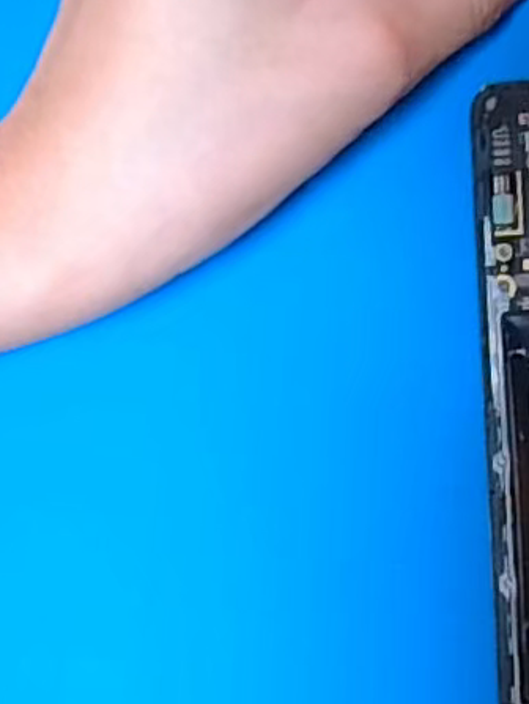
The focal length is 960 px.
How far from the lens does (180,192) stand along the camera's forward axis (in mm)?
172

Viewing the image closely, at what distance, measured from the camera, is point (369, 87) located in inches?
6.91

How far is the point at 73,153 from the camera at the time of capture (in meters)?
0.172

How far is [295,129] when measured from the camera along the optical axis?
0.570ft

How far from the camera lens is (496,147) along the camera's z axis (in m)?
0.200

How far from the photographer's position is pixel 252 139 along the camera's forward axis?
171mm

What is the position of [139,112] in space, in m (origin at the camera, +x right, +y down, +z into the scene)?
(-0.021, -0.041, 0.169)

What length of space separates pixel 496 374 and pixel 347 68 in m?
0.071

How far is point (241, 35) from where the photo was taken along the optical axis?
168 millimetres

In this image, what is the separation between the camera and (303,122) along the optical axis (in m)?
0.174

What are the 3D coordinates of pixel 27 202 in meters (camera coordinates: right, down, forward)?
(-0.041, -0.026, 0.174)

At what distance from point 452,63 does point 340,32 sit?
0.147ft

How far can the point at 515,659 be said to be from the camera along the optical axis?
0.198 m

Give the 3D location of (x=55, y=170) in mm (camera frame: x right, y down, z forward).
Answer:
(-36, -32, 173)

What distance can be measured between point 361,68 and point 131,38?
4.1 centimetres
